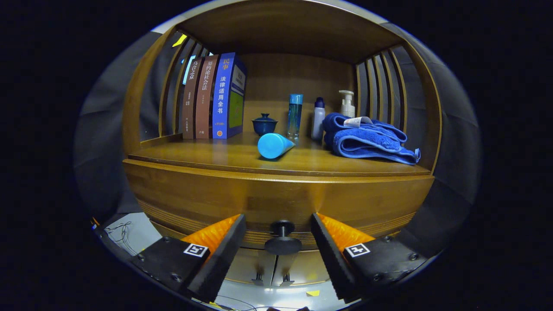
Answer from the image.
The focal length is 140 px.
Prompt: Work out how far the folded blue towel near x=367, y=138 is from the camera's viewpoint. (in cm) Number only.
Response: 19

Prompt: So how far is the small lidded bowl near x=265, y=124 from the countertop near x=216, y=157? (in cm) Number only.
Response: 22

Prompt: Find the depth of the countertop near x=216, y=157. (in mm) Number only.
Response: 164

